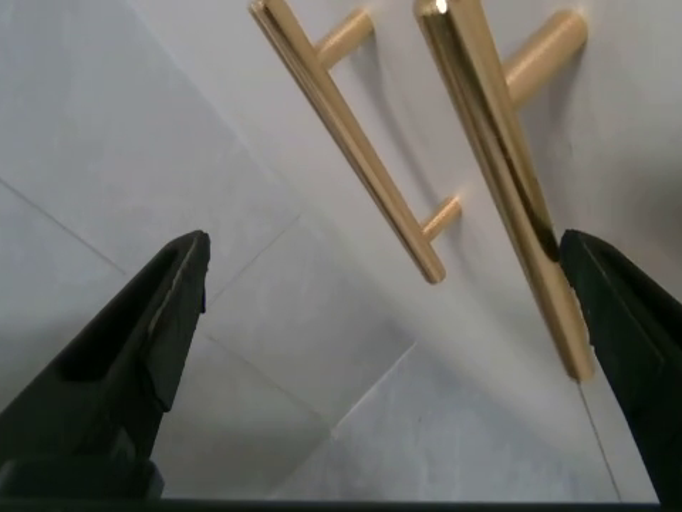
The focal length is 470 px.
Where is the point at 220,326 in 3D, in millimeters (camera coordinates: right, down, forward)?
(-157, 93, 612)

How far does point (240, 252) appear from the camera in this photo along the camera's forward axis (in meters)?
0.58

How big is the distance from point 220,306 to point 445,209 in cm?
42.9

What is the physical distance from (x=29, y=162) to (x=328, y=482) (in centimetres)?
64.6

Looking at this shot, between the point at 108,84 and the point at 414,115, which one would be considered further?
the point at 108,84

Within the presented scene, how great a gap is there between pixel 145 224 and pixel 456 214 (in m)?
0.39

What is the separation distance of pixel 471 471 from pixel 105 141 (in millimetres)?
650

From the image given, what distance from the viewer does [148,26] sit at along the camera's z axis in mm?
434

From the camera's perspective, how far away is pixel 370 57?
7.49 inches

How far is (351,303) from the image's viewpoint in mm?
696

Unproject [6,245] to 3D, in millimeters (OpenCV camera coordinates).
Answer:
(-333, -11, 466)

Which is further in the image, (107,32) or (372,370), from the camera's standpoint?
(372,370)

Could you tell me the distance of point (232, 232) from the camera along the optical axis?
1.857 feet

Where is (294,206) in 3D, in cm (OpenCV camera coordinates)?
(-5.7, -6.1, 58.5)

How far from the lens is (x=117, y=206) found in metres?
0.49

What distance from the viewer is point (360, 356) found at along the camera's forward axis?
756 mm

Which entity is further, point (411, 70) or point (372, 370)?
point (372, 370)

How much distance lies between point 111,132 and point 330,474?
632 millimetres

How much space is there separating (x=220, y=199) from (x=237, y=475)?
465mm

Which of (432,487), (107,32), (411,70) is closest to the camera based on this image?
(411,70)

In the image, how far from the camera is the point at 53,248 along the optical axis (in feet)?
1.59

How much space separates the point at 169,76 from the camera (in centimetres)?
46.5

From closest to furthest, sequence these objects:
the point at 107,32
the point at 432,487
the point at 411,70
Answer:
the point at 411,70, the point at 107,32, the point at 432,487
